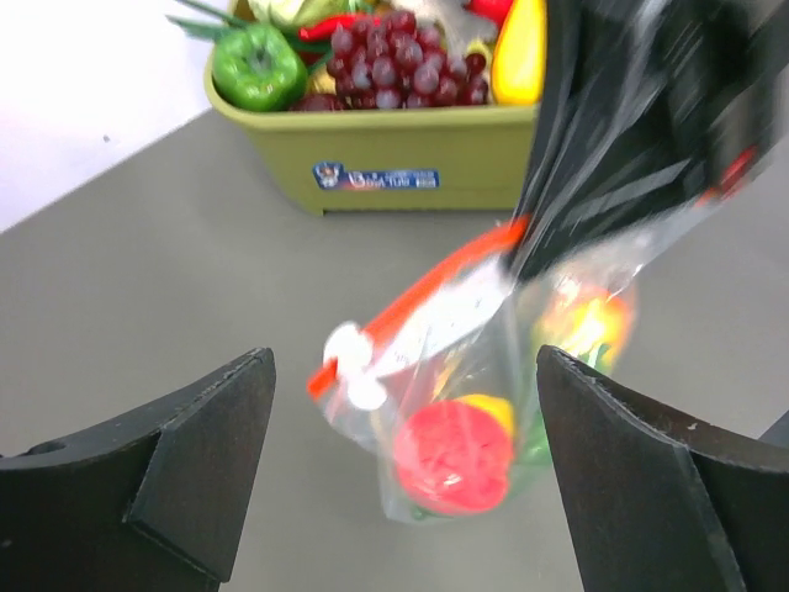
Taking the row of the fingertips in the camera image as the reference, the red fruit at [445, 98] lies above it.
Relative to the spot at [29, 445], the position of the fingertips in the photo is higher.
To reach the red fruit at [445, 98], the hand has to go right.
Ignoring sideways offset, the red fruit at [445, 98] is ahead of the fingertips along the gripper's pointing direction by 28 cm.
